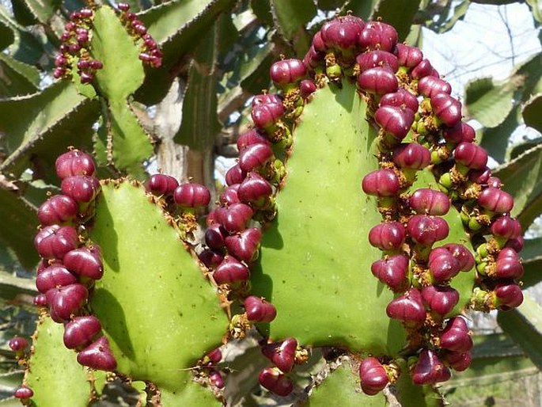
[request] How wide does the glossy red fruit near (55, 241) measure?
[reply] 1.6 centimetres.
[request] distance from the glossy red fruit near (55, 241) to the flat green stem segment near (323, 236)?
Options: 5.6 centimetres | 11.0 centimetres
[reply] 11.0 centimetres
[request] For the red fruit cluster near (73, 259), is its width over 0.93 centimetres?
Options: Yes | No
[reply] Yes
